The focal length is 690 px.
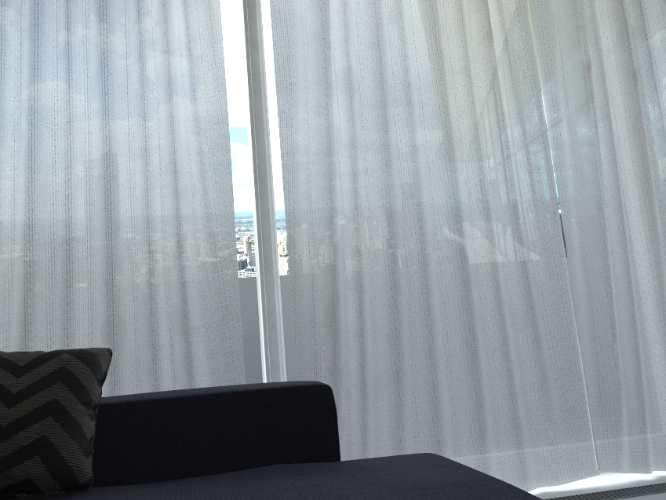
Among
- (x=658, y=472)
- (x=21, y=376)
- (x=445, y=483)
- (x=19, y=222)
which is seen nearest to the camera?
(x=445, y=483)

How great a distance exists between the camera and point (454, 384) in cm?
264

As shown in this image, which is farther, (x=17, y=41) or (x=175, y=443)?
(x=17, y=41)

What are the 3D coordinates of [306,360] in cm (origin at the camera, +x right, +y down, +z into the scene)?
(-10, 40, 252)

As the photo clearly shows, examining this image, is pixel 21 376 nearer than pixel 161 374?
Yes

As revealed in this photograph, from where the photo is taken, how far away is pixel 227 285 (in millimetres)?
2529

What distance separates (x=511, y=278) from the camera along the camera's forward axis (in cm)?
273

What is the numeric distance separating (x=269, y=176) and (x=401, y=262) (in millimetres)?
612

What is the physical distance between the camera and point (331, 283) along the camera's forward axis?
252 cm

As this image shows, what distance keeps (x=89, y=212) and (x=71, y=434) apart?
1103mm

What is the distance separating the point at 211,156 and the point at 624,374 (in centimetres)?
182

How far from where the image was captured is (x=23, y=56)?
2.52m

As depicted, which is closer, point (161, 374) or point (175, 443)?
point (175, 443)

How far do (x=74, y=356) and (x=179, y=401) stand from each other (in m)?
0.29

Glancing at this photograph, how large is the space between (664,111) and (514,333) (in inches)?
48.4

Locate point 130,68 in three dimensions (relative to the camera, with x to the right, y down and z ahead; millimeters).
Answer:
(-775, -693, 2599)

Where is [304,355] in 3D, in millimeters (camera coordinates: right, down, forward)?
(-102, 379, 2517)

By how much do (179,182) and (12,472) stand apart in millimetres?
1227

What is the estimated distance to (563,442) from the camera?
2665mm

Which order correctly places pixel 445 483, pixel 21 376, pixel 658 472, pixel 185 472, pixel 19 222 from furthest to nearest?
pixel 658 472 > pixel 19 222 > pixel 185 472 > pixel 21 376 > pixel 445 483

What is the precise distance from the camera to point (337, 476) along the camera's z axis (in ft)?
5.15

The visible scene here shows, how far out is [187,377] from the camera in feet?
7.98

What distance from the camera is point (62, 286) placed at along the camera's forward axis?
2405 millimetres
